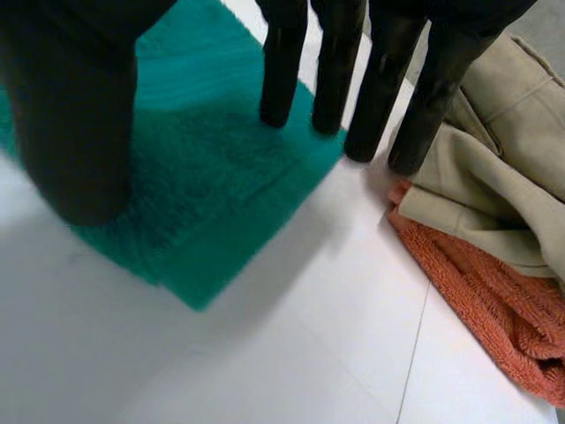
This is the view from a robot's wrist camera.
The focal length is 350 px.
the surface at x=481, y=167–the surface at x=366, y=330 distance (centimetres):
10.5
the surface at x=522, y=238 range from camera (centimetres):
18.3
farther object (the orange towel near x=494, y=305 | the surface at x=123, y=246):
orange towel near x=494, y=305
